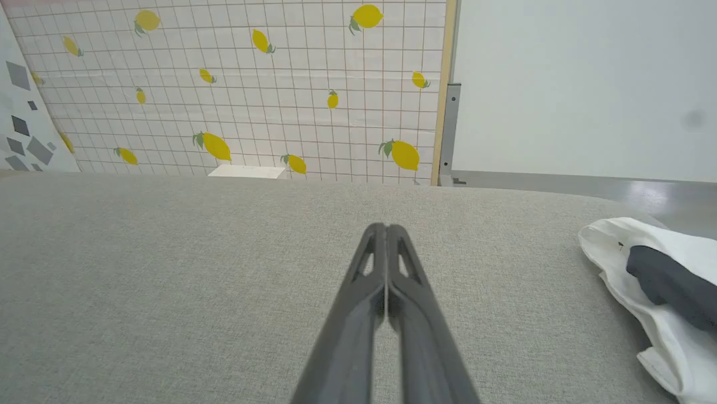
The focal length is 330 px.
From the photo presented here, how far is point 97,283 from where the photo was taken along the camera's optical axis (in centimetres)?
31.1

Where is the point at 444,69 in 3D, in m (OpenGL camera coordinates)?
(0.220, 0.338, -0.832)

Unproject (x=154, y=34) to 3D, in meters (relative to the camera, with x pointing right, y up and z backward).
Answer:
(-0.559, 0.458, -0.911)

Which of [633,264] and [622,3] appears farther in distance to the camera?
[622,3]

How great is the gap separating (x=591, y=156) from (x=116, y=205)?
4.066 ft

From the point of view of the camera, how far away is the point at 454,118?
3.398 ft

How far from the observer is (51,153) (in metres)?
1.219

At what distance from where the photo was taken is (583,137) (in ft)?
3.301

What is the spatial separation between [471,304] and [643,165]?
3.736ft

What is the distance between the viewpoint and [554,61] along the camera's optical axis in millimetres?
914

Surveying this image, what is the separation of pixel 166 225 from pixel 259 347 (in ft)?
0.722

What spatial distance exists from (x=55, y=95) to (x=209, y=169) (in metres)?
0.552

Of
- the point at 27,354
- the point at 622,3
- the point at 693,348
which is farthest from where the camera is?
the point at 622,3

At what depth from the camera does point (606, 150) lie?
1.013m

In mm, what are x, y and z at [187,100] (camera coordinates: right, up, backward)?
(-509, 302, -1002)

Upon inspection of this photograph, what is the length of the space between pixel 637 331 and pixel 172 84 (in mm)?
1154

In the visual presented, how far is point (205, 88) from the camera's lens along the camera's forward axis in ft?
3.184

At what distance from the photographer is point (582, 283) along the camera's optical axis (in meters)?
0.294

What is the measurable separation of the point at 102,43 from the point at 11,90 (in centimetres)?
45.1

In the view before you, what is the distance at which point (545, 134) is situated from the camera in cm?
102.2

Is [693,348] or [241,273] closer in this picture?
[693,348]

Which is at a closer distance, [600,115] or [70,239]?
[70,239]

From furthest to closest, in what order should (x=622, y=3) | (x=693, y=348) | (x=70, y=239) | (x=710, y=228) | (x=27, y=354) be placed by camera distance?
(x=710, y=228) > (x=622, y=3) > (x=70, y=239) > (x=27, y=354) > (x=693, y=348)
